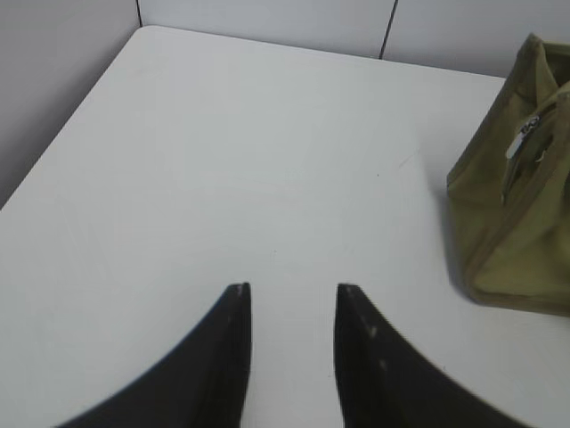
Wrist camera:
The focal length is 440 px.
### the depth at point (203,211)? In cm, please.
About 44.6cm.

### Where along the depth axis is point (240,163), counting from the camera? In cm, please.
About 50.2cm.

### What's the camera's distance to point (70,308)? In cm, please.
About 36.0cm.

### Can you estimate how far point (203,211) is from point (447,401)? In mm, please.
About 394mm.

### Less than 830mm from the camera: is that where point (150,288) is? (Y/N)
Y.

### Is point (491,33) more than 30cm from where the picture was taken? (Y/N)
Y.

